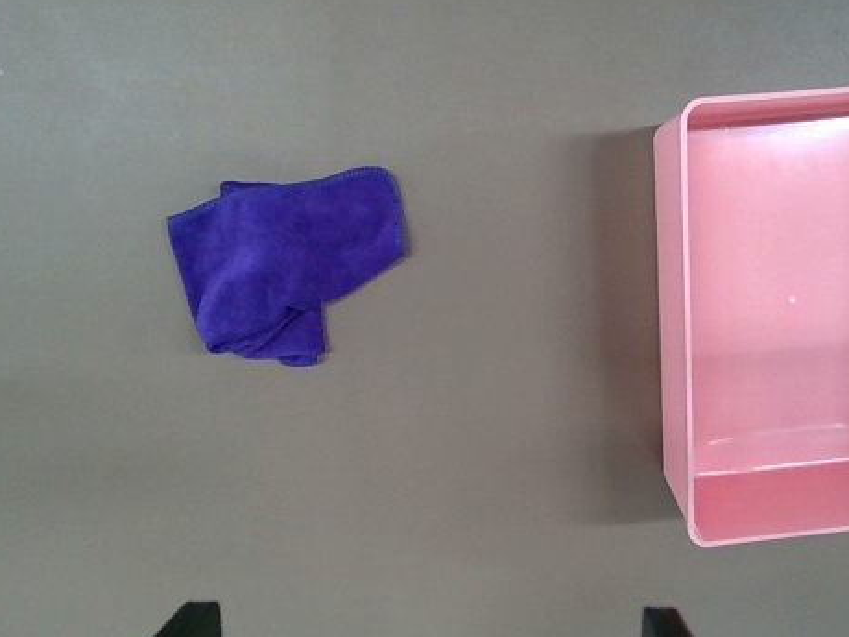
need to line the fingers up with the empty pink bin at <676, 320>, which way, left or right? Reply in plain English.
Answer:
Confirmed: right.
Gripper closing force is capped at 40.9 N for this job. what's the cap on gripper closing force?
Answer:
40.9 N
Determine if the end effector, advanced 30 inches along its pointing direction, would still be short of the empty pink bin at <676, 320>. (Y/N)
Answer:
N
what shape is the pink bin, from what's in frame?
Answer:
It looks rectangular with rounded corners, though its right side is out of frame.
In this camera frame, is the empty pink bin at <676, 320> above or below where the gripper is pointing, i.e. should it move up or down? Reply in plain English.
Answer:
Nudge it up.
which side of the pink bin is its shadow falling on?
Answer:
The left side
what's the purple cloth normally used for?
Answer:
A cloth like that is normally used for wiping and cleaning surfaces.
